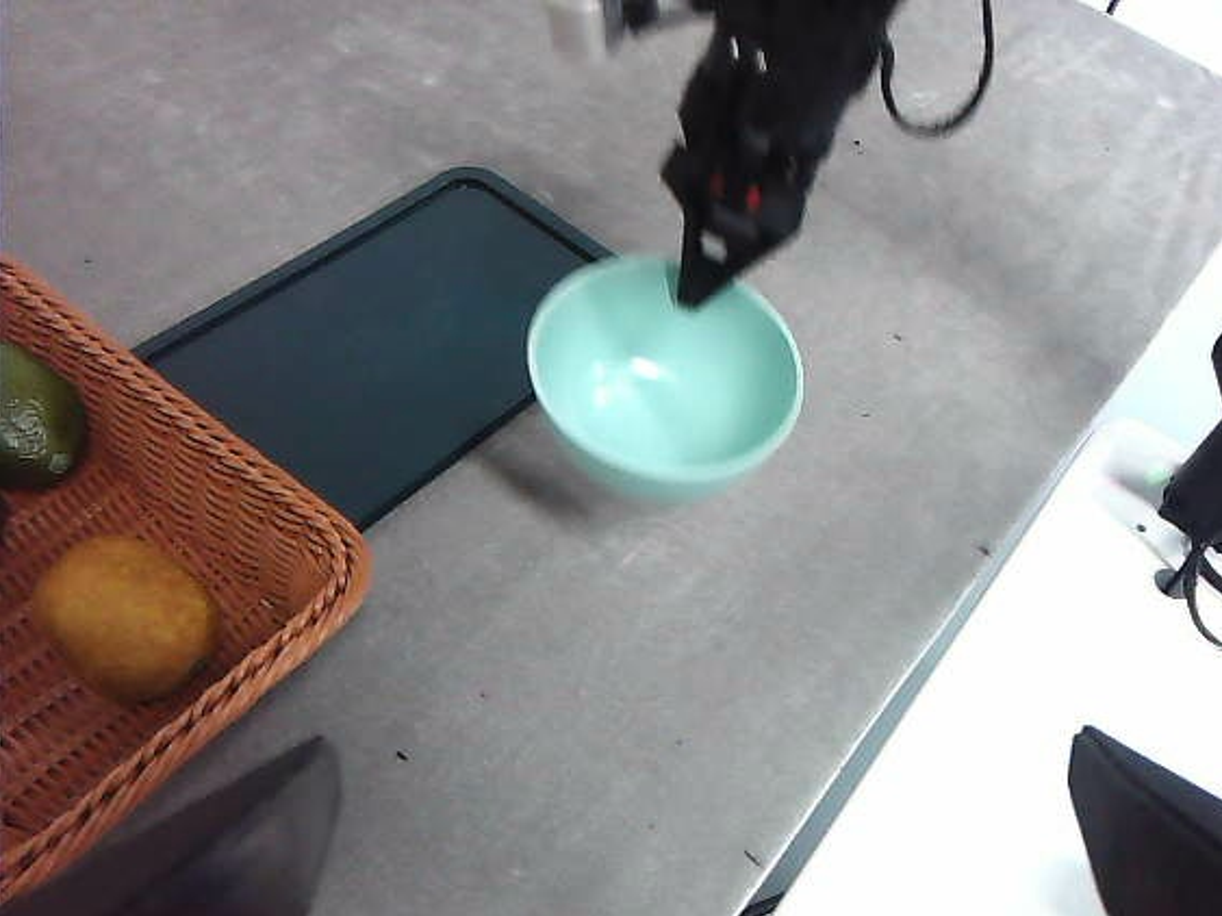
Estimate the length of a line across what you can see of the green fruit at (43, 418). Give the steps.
Physical size ≈ 5.6 cm
Edge pixels: (43, 361), (43, 487)
Apparent size = 487 − 361 = 126 px
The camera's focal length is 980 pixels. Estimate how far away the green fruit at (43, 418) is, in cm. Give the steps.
Distance from the camera = focal length × physical size / apparent size = 980 × 5.6 / 126 = 43.6 cm
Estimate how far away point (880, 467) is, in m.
0.564
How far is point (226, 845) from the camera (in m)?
0.098
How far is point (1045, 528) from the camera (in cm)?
55.6
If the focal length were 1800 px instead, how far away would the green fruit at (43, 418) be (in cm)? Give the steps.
Distance from the camera = focal length × physical size / apparent size = 1800 × 5.6 / 126 = 80.0 cm
